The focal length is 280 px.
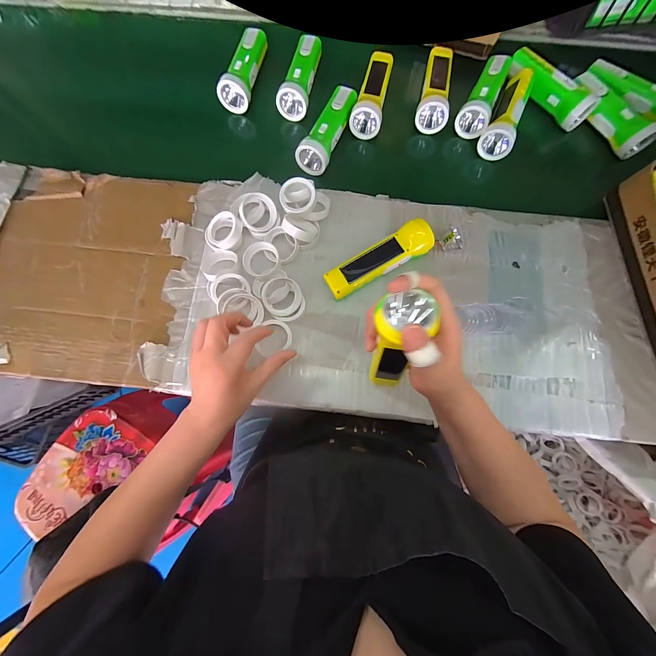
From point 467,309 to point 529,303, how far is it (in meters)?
0.090

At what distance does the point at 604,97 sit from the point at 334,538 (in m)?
0.667

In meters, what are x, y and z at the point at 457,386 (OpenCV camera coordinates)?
(0.121, 0.055, 0.264)

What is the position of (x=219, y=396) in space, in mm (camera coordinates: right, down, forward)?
(-116, 73, 300)

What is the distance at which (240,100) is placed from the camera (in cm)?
45.7

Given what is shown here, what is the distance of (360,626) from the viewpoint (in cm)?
16.5

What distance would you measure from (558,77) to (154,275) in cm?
67.2

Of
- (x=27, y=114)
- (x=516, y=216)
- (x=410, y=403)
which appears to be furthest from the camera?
(x=27, y=114)

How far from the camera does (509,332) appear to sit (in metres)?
0.400

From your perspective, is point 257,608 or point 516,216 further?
point 516,216

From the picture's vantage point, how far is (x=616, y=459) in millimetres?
502

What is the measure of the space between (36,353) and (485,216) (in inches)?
26.80

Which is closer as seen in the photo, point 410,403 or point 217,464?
point 410,403

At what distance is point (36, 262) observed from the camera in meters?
0.419

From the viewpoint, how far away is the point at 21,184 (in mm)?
439

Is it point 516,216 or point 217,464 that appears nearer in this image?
point 516,216

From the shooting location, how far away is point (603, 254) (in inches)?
16.10

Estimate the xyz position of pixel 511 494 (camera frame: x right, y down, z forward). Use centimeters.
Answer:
(17.6, 16.0, 27.1)

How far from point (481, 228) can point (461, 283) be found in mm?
96

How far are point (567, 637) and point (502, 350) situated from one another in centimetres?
29.6

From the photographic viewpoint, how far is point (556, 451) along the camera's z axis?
29.86 inches

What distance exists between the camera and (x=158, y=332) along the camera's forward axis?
403mm

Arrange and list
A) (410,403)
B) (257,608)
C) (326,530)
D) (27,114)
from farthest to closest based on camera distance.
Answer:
(27,114)
(410,403)
(326,530)
(257,608)
